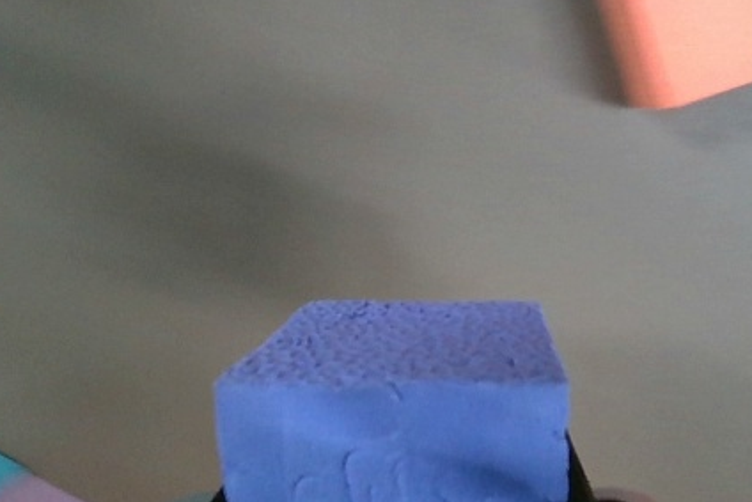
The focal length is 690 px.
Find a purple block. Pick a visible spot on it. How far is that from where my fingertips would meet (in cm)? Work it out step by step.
Where the fingertips would meet: at (416, 446), depth ≈ 16.4 cm
Purple block: at (392, 433), depth ≈ 11.8 cm
Forward = object depth − fingertip depth = 11.8 − 16.4 = -4.6 cm
Right of the fingertips ≈ -0.1 cm
Down from the fingertips ≈ -1.9 cm
Total distance = √(forward² + right² + down²) = √((-4.6)² + (-0.1)² + (-1.9)²) = 5.0 cm
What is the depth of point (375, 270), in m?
0.34
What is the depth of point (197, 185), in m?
0.34
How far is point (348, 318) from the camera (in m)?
0.16
